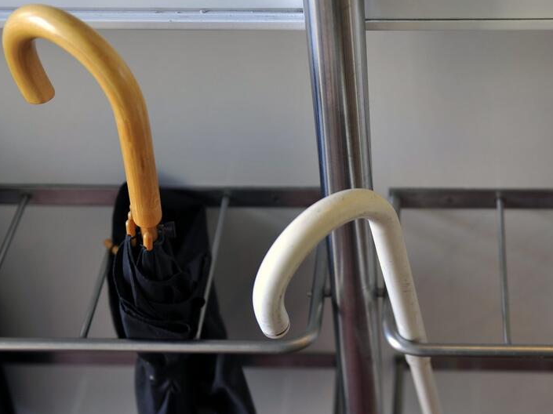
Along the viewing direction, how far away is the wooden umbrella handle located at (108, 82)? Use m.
1.059
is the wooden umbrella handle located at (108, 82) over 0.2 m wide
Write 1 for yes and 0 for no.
0
